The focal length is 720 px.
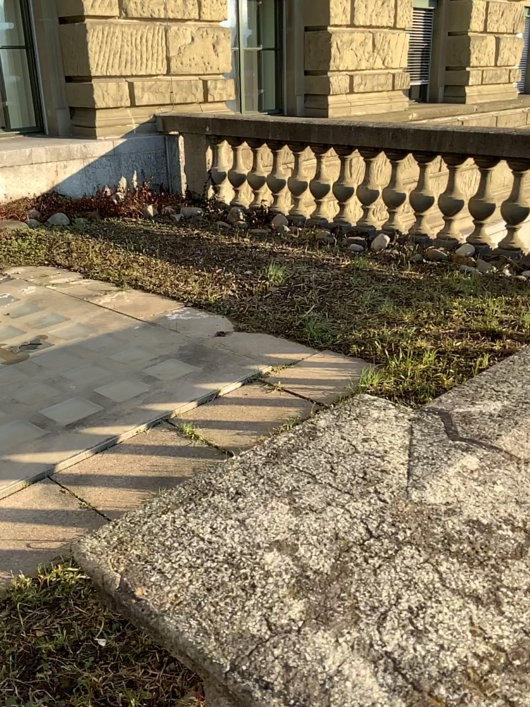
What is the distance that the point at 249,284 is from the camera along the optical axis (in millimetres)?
4050

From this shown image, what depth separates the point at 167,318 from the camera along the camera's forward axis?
11.8ft

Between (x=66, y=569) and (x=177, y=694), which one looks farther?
(x=66, y=569)

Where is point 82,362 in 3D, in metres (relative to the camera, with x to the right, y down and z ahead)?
(-0.78, 0.04, 3.10)

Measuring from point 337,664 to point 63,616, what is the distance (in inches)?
53.5

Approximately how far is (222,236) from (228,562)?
14.5ft

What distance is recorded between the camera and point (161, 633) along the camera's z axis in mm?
661

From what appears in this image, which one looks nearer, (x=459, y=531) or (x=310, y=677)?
(x=310, y=677)

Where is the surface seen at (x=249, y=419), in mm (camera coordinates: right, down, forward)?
(-57, 241, 2598)

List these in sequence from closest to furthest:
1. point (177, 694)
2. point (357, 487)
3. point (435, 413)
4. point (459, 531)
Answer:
point (459, 531) → point (357, 487) → point (435, 413) → point (177, 694)

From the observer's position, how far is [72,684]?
5.18 ft

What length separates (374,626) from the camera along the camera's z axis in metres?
0.62

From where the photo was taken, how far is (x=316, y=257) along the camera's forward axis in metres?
4.48

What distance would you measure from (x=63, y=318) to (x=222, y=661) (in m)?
3.21

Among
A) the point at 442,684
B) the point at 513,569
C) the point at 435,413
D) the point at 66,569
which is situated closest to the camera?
the point at 442,684

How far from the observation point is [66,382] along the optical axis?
2.92 m

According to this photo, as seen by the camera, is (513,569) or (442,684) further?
(513,569)

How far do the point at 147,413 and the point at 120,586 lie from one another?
1989 mm

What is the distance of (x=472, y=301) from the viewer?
362 centimetres

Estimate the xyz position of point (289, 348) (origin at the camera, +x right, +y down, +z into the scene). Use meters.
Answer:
(0.11, -0.02, 3.22)

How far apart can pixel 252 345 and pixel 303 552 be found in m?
2.56

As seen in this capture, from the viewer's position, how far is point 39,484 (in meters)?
2.29

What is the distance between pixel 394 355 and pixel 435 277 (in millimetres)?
1106
